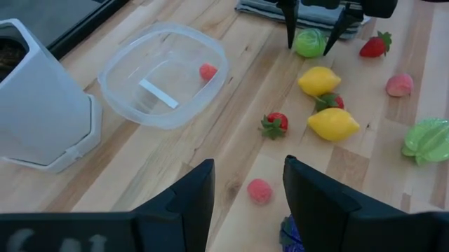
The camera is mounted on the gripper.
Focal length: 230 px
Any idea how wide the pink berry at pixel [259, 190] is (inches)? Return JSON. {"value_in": 1.2}
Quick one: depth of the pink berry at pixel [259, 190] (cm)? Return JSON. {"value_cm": 26.4}
